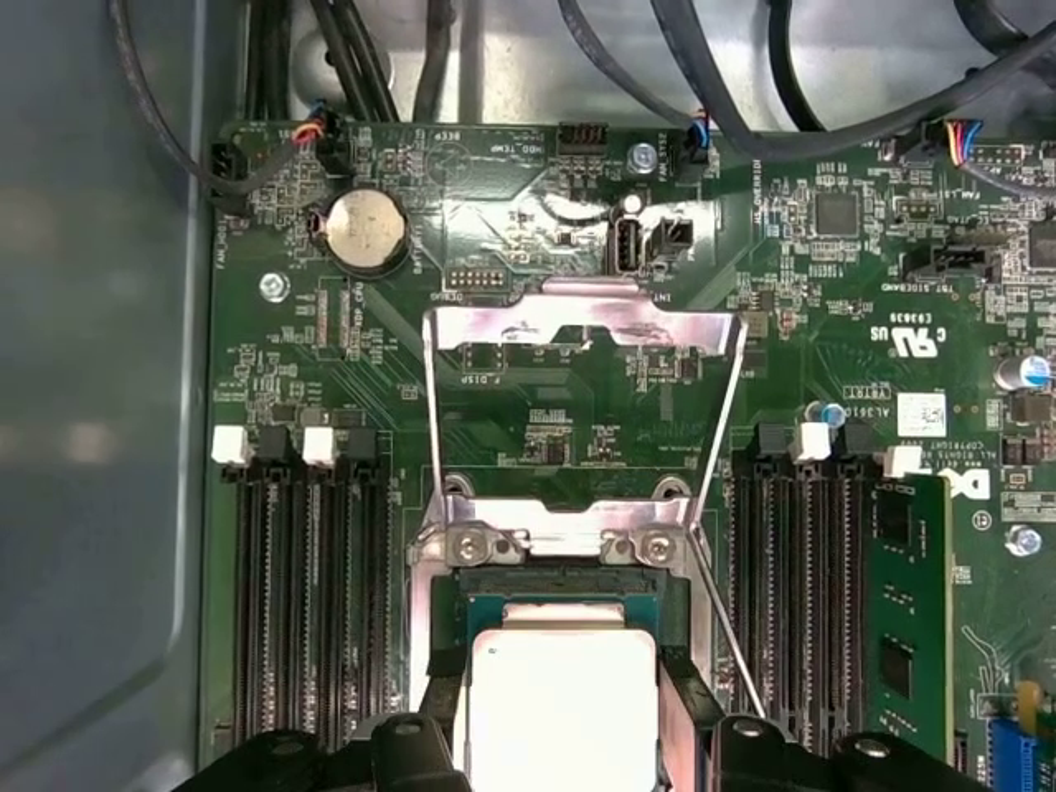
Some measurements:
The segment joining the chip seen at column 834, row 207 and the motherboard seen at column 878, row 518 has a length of 8.1 cm.
